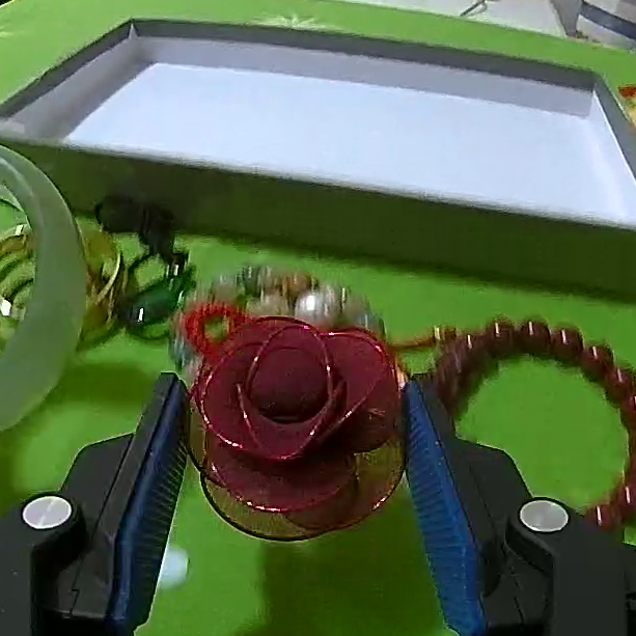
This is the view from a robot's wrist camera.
> Is the red rose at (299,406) narrow enough to go between the gripper's fingers at their full opening of 2 cm? True or false?
false
> The red rose stays put while the gray tray at (339,144) is moved to it. Is that move closer to the camera or farther from the camera?
closer
> Which way in the image, up or down, should the robot move the red rose to put it at the gray tray at (339,144)?
up
